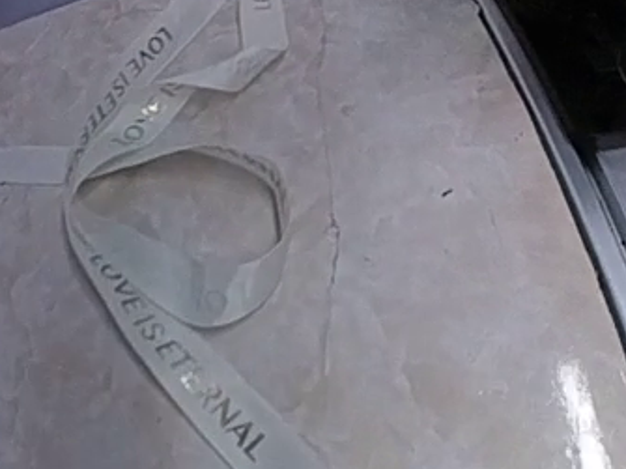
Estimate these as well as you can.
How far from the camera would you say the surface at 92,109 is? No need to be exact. 35cm
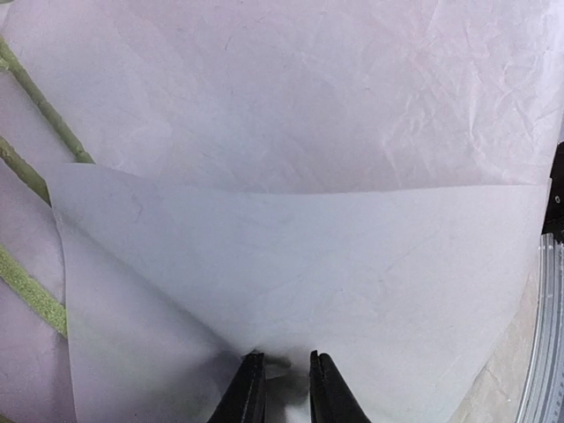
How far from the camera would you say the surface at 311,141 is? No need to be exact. 13cm
